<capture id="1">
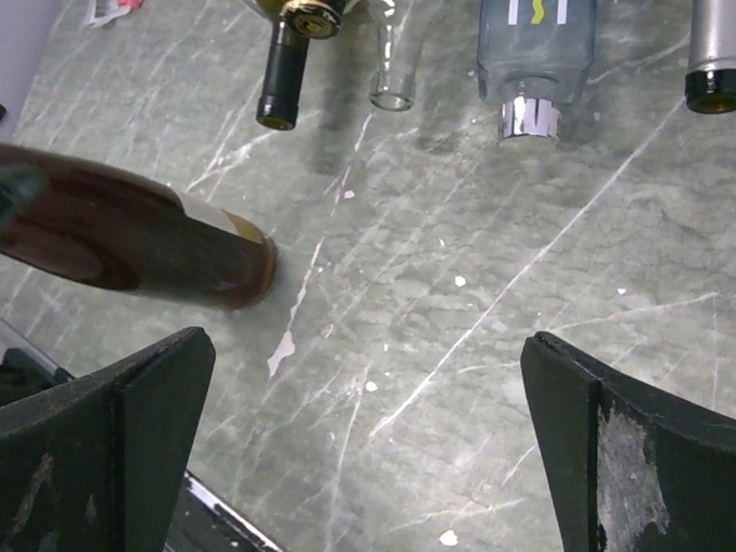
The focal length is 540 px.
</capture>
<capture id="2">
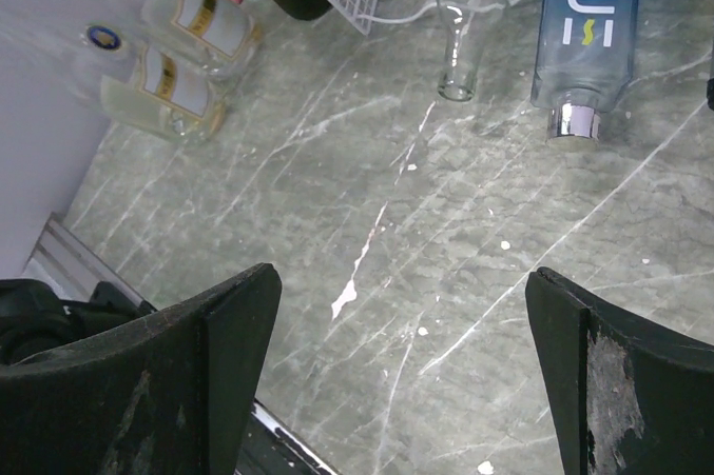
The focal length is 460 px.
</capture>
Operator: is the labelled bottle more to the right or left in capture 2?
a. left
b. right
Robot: b.
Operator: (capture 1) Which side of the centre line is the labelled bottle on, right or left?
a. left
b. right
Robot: b.
